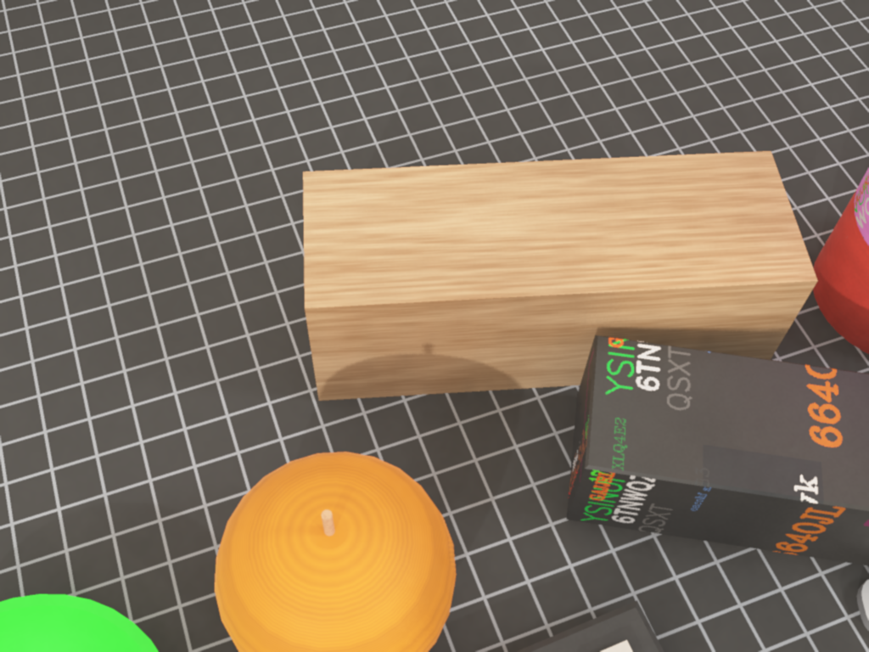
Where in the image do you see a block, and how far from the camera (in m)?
(542, 268), 0.286 m

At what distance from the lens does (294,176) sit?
37.4cm

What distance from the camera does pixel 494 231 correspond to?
29.3 centimetres

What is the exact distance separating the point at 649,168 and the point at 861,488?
0.113m

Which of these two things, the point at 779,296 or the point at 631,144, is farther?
the point at 631,144

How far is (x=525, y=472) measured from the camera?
0.310 m

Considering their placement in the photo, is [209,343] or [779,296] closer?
[779,296]

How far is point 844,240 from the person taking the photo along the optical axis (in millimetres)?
326

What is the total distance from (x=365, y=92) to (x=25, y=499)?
0.203 meters

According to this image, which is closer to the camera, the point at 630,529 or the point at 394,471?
the point at 394,471

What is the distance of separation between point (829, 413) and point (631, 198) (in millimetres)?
85

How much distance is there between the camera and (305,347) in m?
0.333

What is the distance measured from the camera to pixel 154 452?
0.310 metres

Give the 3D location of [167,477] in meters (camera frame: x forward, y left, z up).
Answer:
(0.306, 0.083, -0.047)

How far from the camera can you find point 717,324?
0.992ft

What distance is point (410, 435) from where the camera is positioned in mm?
316

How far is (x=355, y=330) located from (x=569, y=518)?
87mm

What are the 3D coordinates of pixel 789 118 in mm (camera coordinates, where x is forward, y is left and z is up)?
(398, -144, 84)
